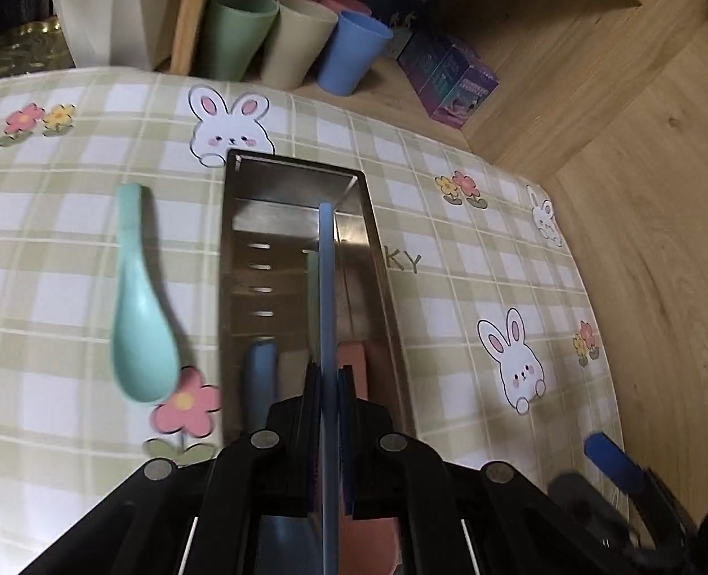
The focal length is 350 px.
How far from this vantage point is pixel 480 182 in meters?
0.40

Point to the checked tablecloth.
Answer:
(21, 248)

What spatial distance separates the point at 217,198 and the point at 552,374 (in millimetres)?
344

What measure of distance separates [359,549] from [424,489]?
0.12m

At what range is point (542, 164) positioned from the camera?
1.486 feet

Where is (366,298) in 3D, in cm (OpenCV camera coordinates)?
(0.8, 0.7, 20.8)

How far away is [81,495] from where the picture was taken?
0.11 metres

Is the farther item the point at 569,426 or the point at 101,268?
the point at 569,426

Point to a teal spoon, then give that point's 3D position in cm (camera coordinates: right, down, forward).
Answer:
(142, 316), at (-11.0, 1.5, 15.6)

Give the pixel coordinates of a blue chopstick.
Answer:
(326, 271)

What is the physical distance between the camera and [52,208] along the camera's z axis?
159 millimetres

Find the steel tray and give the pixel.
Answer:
[387,304]

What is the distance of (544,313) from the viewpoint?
341 mm

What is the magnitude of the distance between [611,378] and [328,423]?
45.2 centimetres

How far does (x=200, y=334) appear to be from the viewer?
7.01 inches

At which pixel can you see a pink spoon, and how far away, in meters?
(367, 558), 0.140 meters

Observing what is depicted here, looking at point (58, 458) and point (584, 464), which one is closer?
point (58, 458)

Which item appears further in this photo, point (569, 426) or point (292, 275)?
point (569, 426)

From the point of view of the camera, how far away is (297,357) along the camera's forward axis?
0.650 ft

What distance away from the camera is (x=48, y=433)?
112 millimetres

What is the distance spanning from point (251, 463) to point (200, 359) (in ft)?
0.39

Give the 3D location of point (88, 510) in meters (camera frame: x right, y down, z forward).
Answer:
(-0.129, 0.113, 0.106)

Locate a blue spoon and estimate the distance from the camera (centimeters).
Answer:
(263, 366), 17.1 centimeters
